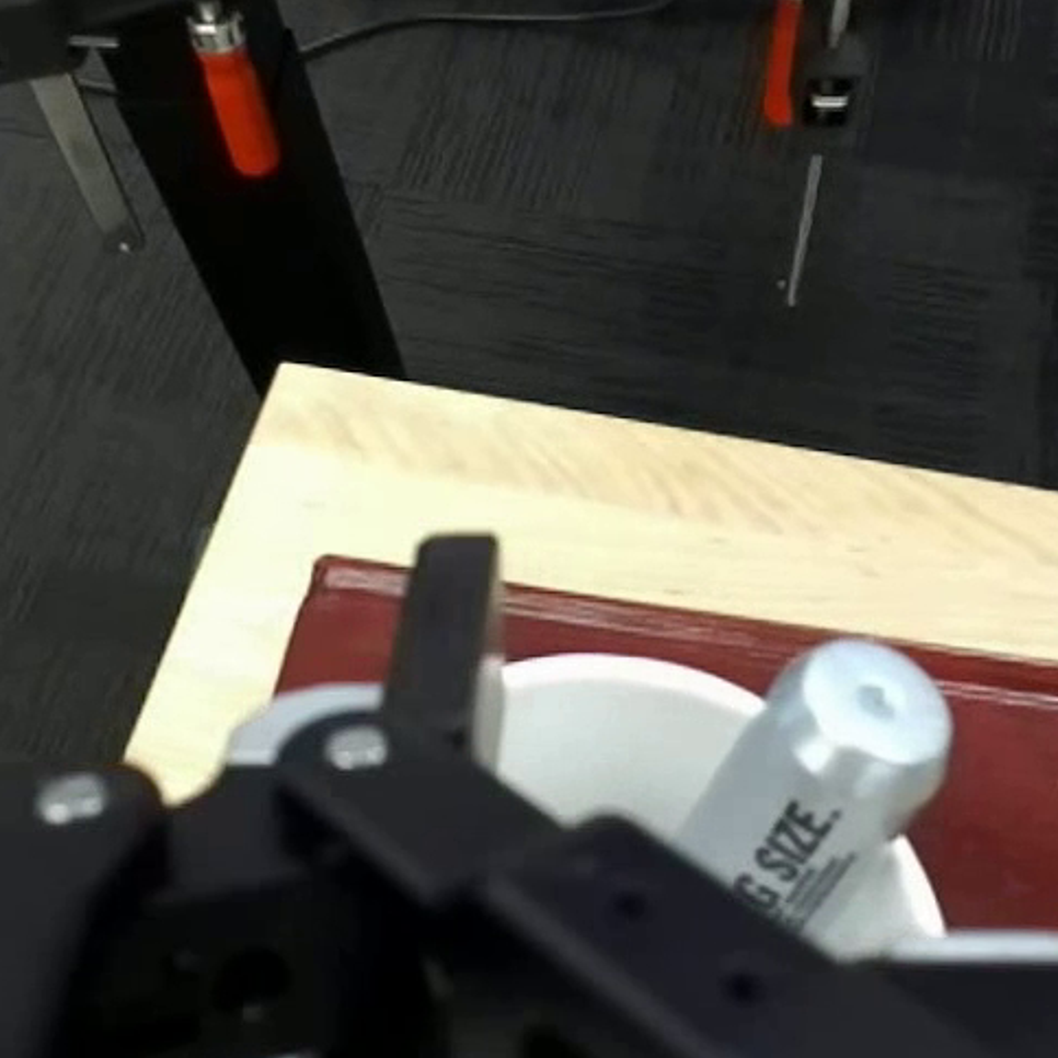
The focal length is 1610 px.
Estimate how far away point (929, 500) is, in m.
0.378
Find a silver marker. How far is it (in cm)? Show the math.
Location: (813, 794)
Endpoints: (751, 723), (903, 830)
Size in the image = √((903 - 751)² + (830 - 723)²) = 186 px
Real size ≈ 2.0 cm
Distance = focal length · real size / size in the image = 1610 · 2.0 / 186 = 17.3 cm
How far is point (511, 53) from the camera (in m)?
1.617
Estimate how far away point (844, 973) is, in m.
0.086
